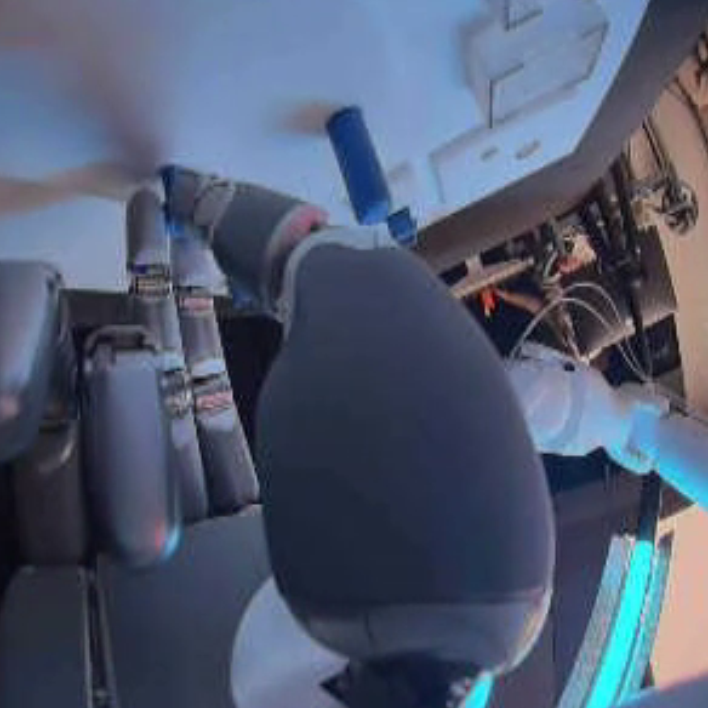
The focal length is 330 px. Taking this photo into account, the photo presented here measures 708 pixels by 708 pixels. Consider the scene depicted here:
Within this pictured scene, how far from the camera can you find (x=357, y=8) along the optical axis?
89mm

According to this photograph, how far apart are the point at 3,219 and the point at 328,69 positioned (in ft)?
0.482

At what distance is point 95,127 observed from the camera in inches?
2.93

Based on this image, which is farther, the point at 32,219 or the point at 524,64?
the point at 524,64

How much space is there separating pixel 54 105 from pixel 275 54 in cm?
7.5

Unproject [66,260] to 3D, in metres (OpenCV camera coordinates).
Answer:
(-0.159, -0.041, 0.132)

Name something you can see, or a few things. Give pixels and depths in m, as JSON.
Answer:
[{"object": "peg", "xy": [360, 170], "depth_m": 0.124}]

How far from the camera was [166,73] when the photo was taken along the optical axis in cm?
7.5

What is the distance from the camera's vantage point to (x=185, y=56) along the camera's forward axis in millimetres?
74

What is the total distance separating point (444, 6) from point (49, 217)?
7.20 inches

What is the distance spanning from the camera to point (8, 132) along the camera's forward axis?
52 mm

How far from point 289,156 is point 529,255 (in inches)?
66.61

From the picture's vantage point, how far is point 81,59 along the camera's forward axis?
5.3cm

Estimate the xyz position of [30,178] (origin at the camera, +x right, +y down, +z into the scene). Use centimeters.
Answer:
(-11.5, -5.2, 7.2)

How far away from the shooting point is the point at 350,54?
10.7 centimetres

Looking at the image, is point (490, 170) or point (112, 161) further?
point (490, 170)

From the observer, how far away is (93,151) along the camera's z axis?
3.23 inches
